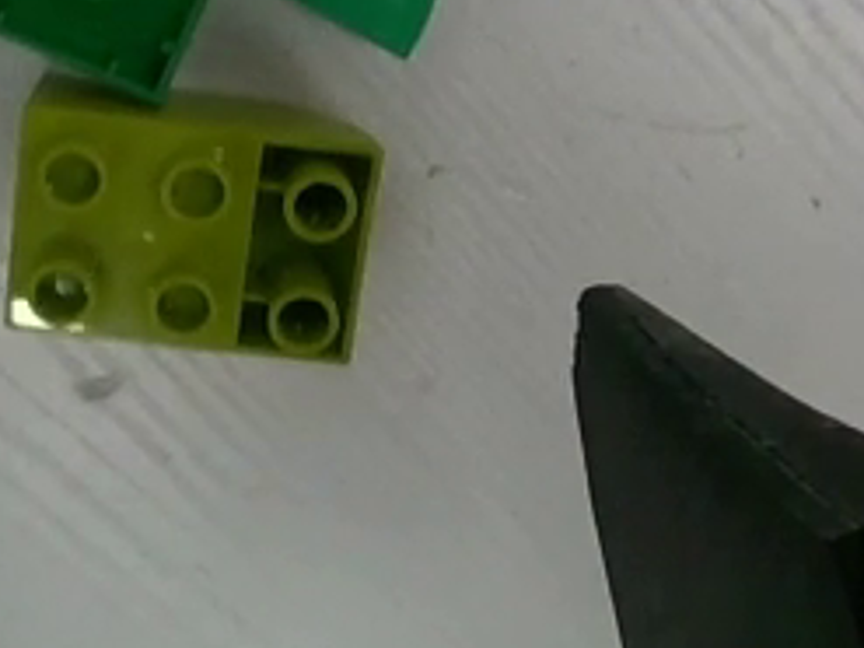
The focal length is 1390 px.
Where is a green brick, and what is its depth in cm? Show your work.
Position in the image: (204, 222)
Edge pixels: (14, 202), (368, 239)
Size in pixels = √((368 − 14)² + (239 − 202)²) = 356 px
Actual size ≈ 4.7 cm
Distance = focal length × actual size / size in pixels = 1390 × 4.7 / 356 = 18.4 cm
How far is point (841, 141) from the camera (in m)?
0.20
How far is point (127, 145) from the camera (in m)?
0.18
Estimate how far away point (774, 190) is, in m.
0.21
